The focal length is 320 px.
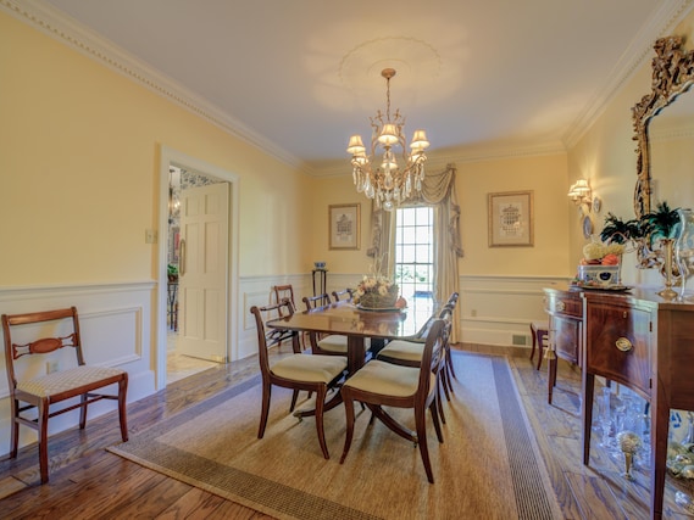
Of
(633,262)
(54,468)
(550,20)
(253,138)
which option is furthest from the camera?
(253,138)

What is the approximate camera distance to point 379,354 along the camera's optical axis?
8.36 feet

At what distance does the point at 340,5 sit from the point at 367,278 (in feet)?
6.38

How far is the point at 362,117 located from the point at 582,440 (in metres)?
3.38

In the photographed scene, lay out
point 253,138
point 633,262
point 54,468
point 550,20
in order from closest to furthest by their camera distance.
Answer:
1. point 54,468
2. point 550,20
3. point 633,262
4. point 253,138

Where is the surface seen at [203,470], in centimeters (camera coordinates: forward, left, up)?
(178, 82, -120)

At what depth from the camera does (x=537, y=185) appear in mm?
4400

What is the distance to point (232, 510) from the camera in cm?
150

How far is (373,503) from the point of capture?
60.8 inches

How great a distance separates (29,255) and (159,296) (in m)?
0.96

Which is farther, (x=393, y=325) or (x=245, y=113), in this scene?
(x=245, y=113)

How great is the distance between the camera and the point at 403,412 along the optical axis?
2533 mm

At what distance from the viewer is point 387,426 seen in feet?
7.08

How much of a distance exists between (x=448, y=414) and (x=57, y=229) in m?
3.16

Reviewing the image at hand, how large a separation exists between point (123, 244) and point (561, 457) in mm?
3474

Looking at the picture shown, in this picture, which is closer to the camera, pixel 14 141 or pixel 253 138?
pixel 14 141

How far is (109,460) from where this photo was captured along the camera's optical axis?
185 cm

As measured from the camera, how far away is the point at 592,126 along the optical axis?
3.44m

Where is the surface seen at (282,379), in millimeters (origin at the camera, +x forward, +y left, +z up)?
(2060, 427, -784)

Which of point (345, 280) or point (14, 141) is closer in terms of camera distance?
point (14, 141)

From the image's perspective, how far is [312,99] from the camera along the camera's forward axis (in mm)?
3175

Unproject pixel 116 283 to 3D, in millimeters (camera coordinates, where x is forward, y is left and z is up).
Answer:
(2490, 1846, -185)

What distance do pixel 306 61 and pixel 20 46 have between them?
6.13 feet
